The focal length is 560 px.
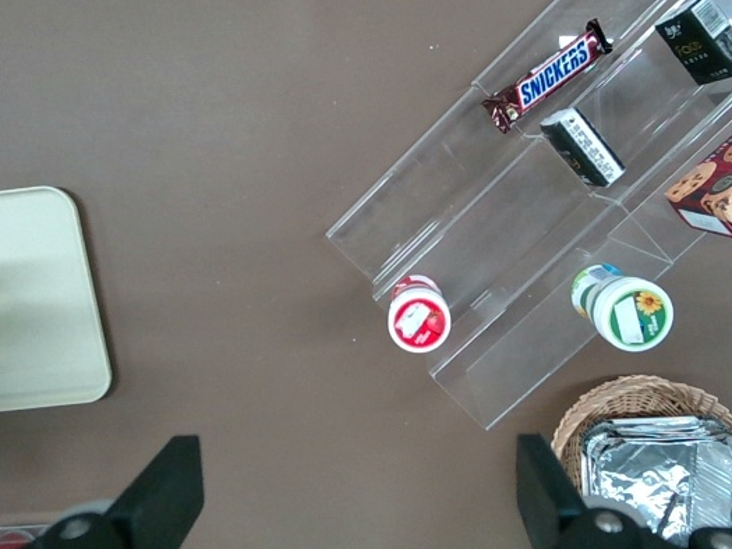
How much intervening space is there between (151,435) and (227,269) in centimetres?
22.8

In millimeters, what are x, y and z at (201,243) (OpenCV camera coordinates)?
(-187, -36, 640)

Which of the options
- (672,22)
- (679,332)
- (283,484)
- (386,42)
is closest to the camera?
(672,22)

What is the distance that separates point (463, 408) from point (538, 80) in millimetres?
379

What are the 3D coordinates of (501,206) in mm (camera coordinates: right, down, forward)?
(151, -75, 606)

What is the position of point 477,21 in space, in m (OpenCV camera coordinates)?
(0.118, -0.268, 0.569)

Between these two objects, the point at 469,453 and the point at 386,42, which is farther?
the point at 469,453

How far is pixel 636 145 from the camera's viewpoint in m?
0.573

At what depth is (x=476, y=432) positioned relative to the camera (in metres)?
0.664

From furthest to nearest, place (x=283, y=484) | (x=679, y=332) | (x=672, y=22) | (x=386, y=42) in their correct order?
(x=283, y=484) → (x=679, y=332) → (x=386, y=42) → (x=672, y=22)

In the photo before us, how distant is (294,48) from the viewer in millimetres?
588

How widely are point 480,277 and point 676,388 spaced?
0.821ft

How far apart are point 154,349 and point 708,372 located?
2.124 feet

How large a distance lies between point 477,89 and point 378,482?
47.3 centimetres

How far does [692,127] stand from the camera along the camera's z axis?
0.547 m

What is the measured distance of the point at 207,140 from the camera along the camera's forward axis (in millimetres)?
615

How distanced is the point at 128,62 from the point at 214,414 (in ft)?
1.344

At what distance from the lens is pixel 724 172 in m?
0.394

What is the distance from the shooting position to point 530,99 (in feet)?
1.624

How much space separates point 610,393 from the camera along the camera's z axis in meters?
0.614

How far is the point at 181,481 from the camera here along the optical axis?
0.432 ft

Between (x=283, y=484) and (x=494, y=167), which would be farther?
(x=283, y=484)

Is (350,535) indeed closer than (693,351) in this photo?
No
